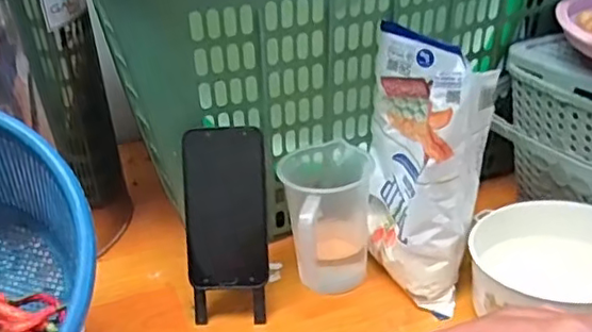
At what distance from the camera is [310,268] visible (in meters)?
0.592

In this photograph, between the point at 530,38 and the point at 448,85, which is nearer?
the point at 448,85

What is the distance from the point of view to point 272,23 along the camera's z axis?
1.865 ft

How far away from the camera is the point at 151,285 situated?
2.227 feet

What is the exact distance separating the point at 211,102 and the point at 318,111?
0.112 metres

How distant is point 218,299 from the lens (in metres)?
0.637

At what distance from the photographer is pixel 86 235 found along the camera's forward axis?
18.01 inches

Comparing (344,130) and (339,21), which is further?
(344,130)

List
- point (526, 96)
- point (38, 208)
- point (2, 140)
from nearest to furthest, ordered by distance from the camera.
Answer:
point (2, 140) → point (38, 208) → point (526, 96)

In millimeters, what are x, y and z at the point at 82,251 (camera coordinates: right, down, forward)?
(-153, 62, 451)

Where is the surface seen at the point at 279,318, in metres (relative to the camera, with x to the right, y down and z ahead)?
(-0.016, 0.151, 0.622)

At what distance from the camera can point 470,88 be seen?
1.747 feet

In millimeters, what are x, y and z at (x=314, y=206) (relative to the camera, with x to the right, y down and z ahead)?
(17, 37, 566)

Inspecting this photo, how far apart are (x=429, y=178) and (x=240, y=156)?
0.177 meters

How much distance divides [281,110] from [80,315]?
0.281m

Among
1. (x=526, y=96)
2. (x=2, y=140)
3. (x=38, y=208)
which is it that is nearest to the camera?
(x=2, y=140)

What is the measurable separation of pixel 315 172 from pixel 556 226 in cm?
25.1

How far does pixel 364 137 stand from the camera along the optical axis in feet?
2.237

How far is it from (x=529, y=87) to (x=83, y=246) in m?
0.458

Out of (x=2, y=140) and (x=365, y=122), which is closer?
(x=2, y=140)

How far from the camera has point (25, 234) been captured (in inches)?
23.34

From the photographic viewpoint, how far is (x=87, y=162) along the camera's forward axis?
0.732m

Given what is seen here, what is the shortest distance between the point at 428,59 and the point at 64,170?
1.117 ft
